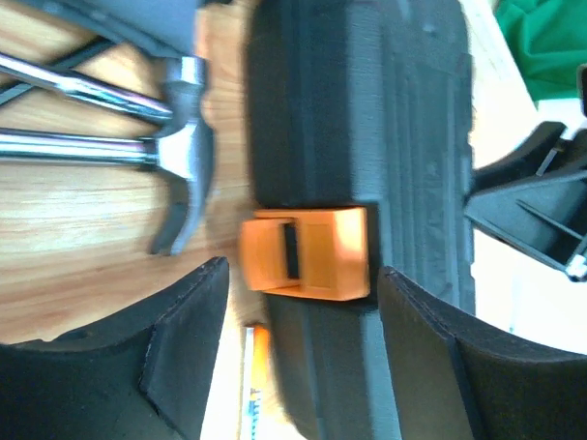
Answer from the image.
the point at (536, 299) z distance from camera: 65.3 centimetres.
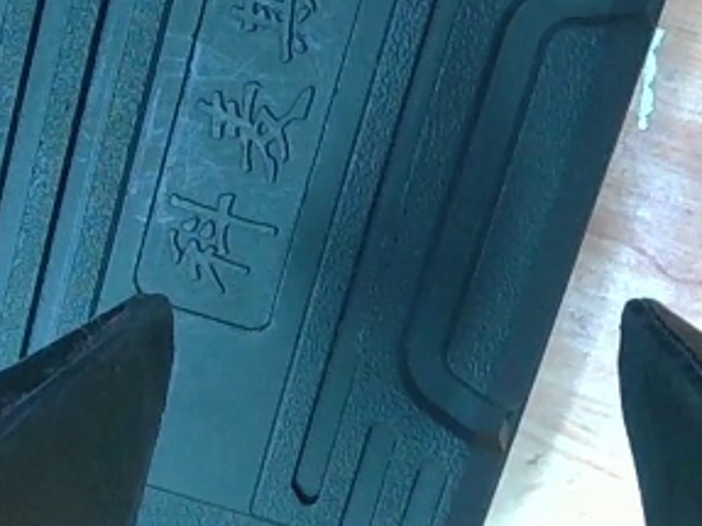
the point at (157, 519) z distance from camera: 20.5 centimetres.
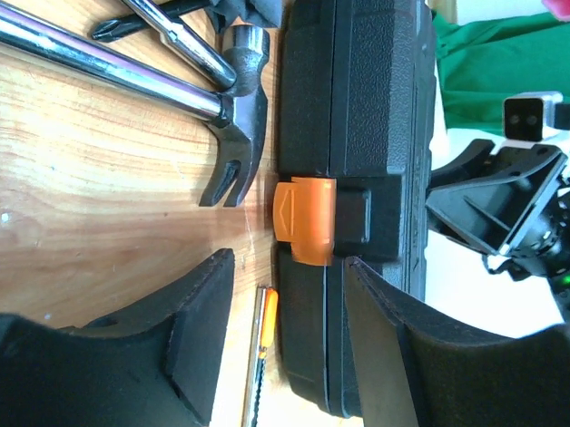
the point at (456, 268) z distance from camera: 71.0 centimetres.
